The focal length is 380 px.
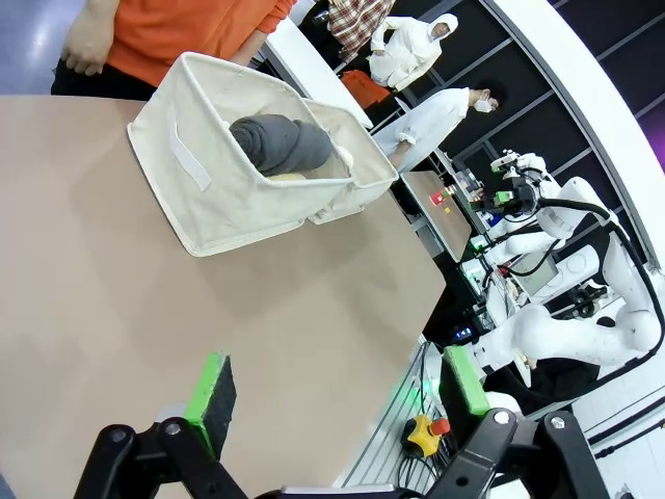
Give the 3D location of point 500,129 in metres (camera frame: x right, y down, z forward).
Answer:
(1.847, -1.381, 3.693)

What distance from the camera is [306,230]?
2.186ft

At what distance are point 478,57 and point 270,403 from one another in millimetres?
4372

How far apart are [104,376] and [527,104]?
433.7 cm

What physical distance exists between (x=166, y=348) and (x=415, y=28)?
3178 millimetres

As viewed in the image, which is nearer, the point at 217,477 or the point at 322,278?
the point at 217,477

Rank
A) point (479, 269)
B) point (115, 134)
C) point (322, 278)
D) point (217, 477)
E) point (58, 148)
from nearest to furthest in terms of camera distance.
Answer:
point (217, 477) → point (58, 148) → point (115, 134) → point (322, 278) → point (479, 269)

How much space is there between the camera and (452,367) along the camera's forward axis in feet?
0.41

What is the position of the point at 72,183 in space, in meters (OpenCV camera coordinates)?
(-0.282, -0.078, 0.336)

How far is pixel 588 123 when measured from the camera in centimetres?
313.2

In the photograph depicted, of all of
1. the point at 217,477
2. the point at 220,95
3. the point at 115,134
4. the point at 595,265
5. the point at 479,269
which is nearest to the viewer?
the point at 217,477

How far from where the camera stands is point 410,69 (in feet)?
9.48

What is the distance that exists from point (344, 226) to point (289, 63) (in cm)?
75.3

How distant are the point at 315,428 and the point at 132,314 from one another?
25.5cm

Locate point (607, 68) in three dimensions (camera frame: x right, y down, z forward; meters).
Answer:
(2.900, -1.971, 2.838)

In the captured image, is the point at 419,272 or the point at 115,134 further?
the point at 419,272

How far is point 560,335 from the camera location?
0.80m

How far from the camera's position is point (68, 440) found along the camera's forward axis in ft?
0.71

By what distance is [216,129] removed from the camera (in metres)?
0.37

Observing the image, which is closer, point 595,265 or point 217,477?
point 217,477

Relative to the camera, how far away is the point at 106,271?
327mm

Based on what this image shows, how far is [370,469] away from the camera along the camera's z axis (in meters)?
0.67

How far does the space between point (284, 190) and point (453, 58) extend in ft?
13.94
